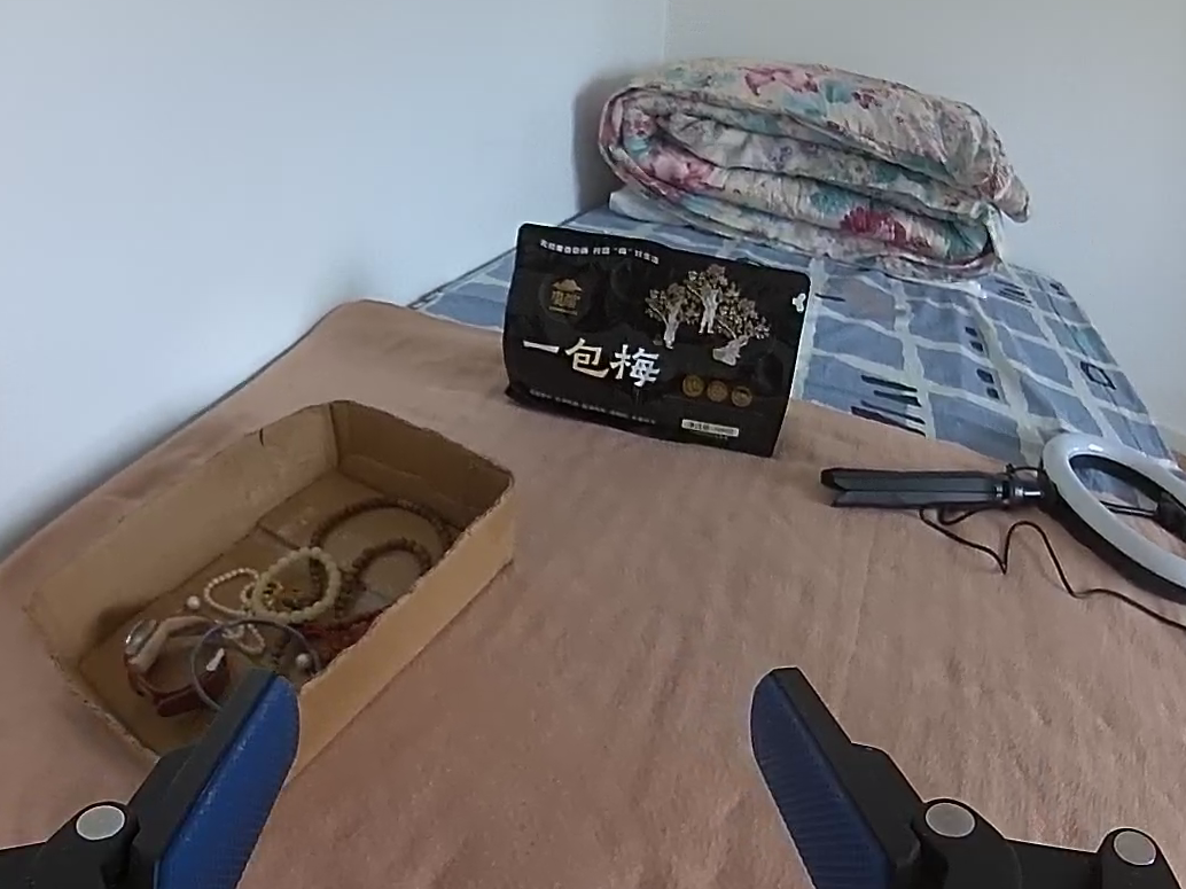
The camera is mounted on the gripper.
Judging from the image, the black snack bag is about twenty-three centimetres long.
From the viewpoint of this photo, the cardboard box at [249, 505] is forty-five centimetres away.
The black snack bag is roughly fifteen centimetres across.
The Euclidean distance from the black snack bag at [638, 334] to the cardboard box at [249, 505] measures thirty-two centimetres.
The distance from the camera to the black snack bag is fifty-four centimetres.
